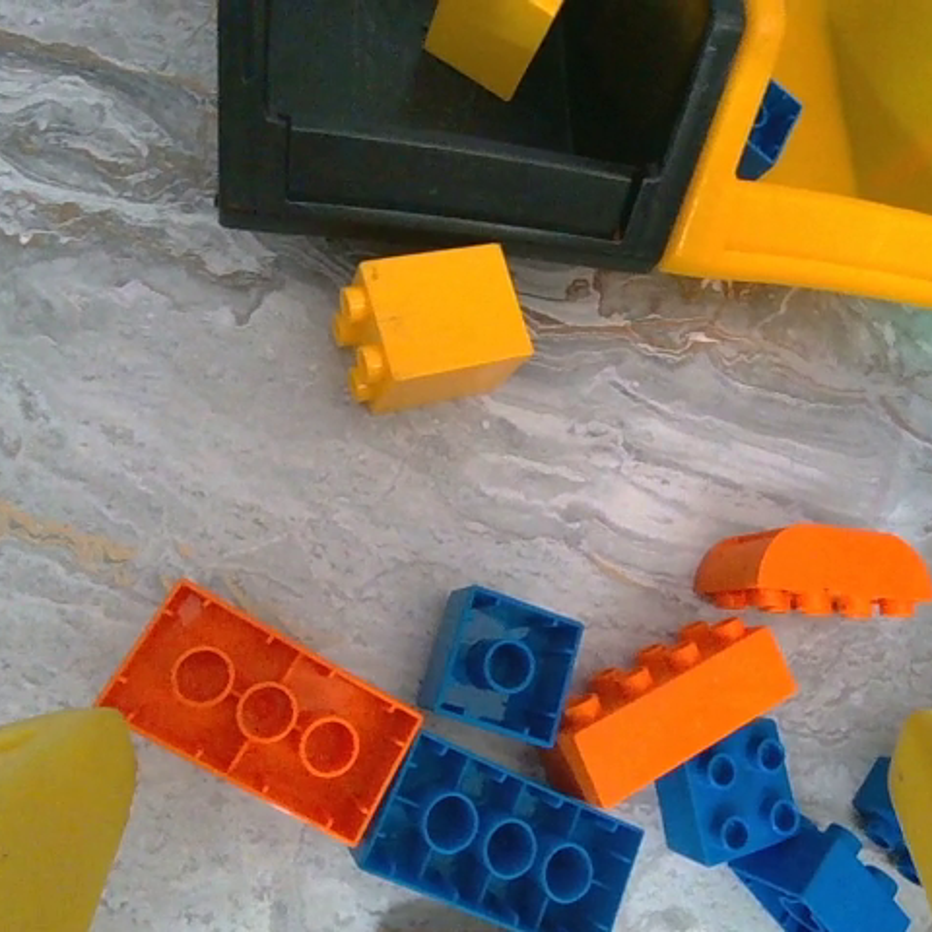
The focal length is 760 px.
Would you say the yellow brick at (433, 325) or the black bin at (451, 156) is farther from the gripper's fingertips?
The black bin

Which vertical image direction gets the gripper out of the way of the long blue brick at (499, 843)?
Up

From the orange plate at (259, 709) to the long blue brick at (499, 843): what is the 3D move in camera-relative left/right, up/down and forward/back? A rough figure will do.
5 cm to the right / 4 cm down / 1 cm forward

